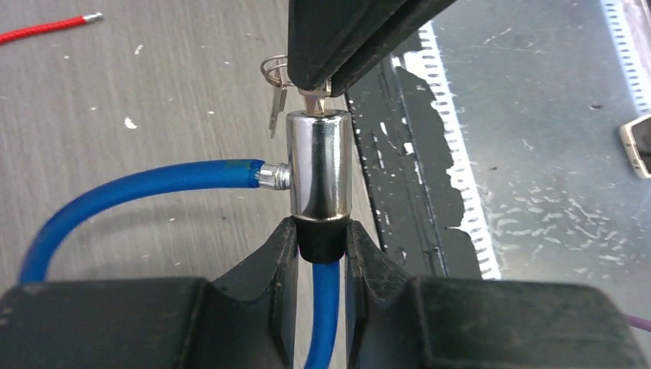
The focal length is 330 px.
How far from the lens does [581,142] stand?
43.2cm

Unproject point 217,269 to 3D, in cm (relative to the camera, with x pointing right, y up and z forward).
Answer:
(-8.6, -6.7, 26.5)

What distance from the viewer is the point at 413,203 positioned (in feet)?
1.098

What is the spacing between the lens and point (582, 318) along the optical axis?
0.032 meters

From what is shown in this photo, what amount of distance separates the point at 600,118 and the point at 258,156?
47.4cm

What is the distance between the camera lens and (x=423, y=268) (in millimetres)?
326

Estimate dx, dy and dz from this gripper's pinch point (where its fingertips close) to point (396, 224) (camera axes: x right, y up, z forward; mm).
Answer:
(73, -20, 176)

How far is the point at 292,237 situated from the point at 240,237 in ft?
0.533

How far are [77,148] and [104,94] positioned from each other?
0.047m

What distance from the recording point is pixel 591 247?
0.406 metres

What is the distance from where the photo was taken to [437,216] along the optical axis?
339mm

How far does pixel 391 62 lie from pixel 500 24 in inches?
7.24

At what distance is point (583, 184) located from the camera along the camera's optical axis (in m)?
0.419

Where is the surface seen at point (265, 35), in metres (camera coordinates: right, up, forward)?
(-0.057, 0.142, 0.314)

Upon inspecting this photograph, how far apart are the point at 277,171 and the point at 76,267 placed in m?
0.203

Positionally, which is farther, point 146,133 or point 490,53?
point 490,53

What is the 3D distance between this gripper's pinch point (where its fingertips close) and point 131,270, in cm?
17.7

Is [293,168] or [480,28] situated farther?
[480,28]

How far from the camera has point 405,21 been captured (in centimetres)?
8.9

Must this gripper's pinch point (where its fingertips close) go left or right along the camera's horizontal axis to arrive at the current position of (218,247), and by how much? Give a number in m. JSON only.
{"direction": "left", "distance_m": 0.084}

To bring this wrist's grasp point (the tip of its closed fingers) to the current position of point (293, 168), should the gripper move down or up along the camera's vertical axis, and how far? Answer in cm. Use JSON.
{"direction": "up", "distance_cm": 2.5}

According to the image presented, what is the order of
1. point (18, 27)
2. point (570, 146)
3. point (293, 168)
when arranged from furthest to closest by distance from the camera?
point (570, 146) > point (18, 27) > point (293, 168)

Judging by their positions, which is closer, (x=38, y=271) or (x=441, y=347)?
(x=441, y=347)

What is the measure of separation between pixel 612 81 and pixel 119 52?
62.3cm

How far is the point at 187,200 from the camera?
267 millimetres

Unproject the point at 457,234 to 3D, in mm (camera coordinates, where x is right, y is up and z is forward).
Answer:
(136, -51, 342)

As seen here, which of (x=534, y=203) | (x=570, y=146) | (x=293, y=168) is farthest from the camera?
(x=570, y=146)
